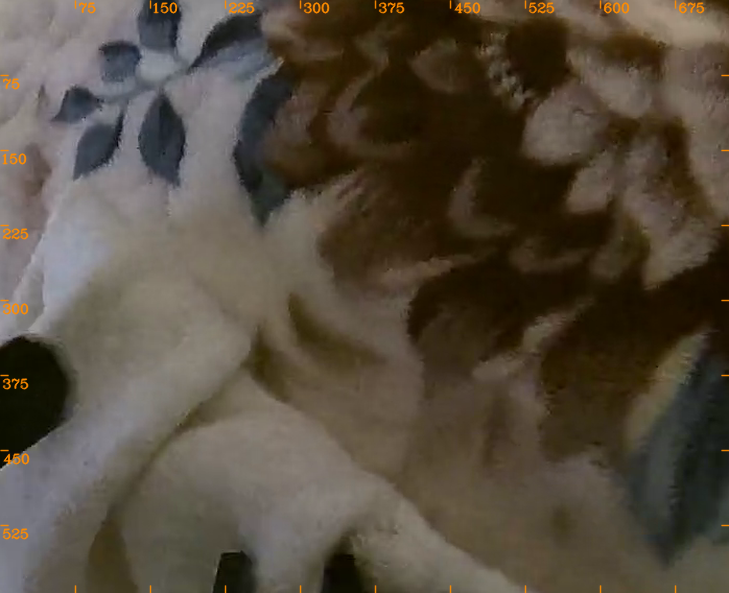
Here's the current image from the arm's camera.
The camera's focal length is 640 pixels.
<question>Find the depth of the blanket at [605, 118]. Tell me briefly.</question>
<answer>It's roughly 10.4 cm from the lens.</answer>
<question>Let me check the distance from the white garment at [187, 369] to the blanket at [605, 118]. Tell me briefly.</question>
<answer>approx 9.1 cm</answer>
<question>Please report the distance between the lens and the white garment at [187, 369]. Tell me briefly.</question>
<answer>12.2 cm, roughly.</answer>
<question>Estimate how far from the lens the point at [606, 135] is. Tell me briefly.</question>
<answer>10.4 cm from the camera.</answer>
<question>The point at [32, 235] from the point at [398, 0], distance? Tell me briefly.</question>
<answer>Around 12.2 cm.</answer>
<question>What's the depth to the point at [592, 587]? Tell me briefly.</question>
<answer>Its depth is about 9.0 cm.</answer>
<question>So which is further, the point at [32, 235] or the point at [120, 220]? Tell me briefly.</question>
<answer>I think the point at [32, 235].</answer>
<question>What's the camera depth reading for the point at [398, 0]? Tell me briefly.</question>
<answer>Estimated at 12.8 cm.</answer>
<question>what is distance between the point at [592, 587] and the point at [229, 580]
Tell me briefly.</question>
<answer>approx 6.0 cm</answer>
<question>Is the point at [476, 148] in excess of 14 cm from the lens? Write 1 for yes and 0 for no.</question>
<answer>0</answer>
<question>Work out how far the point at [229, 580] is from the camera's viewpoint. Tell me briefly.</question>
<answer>Maybe 9.9 cm.</answer>
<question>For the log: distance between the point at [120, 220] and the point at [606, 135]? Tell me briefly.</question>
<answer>The distance is about 11.0 cm.</answer>
